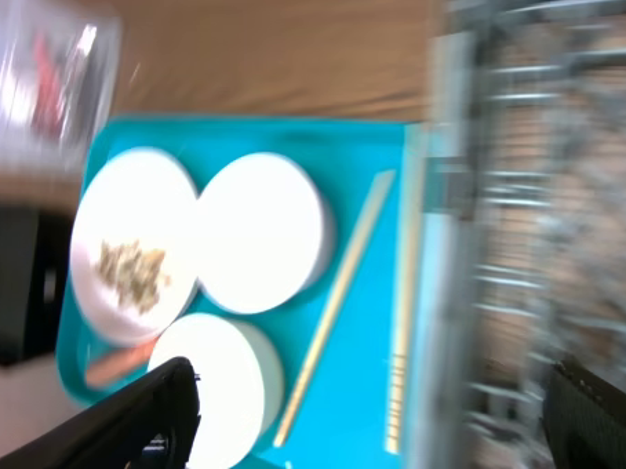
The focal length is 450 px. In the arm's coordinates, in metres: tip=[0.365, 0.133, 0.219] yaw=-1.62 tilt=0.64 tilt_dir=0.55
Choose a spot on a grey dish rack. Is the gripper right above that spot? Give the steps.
Grey dish rack: pixel (619, 242)
Going straight down, the gripper lands at: (501, 299)
Offset right in the picture: about 0.072 m
Offset up in the picture: about 0.038 m
Picture right, in the arm's axes = (cos(yaw), sin(yaw)) = (cos(-1.62), sin(-1.62)) = (-0.049, -0.999)
Picture up, in the arm's axes = (-sin(yaw), cos(yaw)) = (0.999, -0.049)
Move = offset right * picture right + offset up * picture up = 0.072 * (-0.049, -0.999) + 0.038 * (0.999, -0.049) = (0.034, -0.074) m
New position = tip + move = (0.365, 0.133) + (0.034, -0.074) = (0.399, 0.059) m
Length of the move = sqrt(0.034^2 + (-0.074)^2) = 0.081 m
Lined up (within 0.02 m)? 0.081 >= 0.02, so no
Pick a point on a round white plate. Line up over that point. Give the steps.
Round white plate: pixel (139, 199)
Going straight down, the gripper lands at: (501, 299)
Offset right in the picture: about -0.358 m
Offset up in the picture: about 0.087 m
Picture right, in the arm's axes = (cos(yaw), sin(yaw)) = (cos(-1.62), sin(-1.62)) = (-0.049, -0.999)
Picture up, in the arm's axes = (-sin(yaw), cos(yaw)) = (0.999, -0.049)
Move = offset right * picture right + offset up * picture up = -0.358 * (-0.049, -0.999) + 0.087 * (0.999, -0.049) = (0.104, 0.353) m
New position = tip + move = (0.365, 0.133) + (0.104, 0.353) = (0.469, 0.486) m
Length of the move = sqrt(0.104^2 + 0.353^2) = 0.368 m
Lined up to begin with (within 0.02 m)? 0.368 >= 0.02, so no
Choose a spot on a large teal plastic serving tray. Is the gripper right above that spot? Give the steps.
Large teal plastic serving tray: pixel (344, 151)
Going straight down, the gripper lands at: (501, 299)
Offset right in the picture: about -0.124 m
Offset up in the picture: about 0.115 m
Picture right, in the arm's axes = (cos(yaw), sin(yaw)) = (cos(-1.62), sin(-1.62)) = (-0.049, -0.999)
Picture up, in the arm's axes = (-sin(yaw), cos(yaw)) = (0.999, -0.049)
Move = offset right * picture right + offset up * picture up = -0.124 * (-0.049, -0.999) + 0.115 * (0.999, -0.049) = (0.121, 0.118) m
New position = tip + move = (0.365, 0.133) + (0.121, 0.118) = (0.486, 0.251) m
Length of the move = sqrt(0.121^2 + 0.118^2) = 0.169 m
Lined up (within 0.02 m)? 0.169 >= 0.02, so no
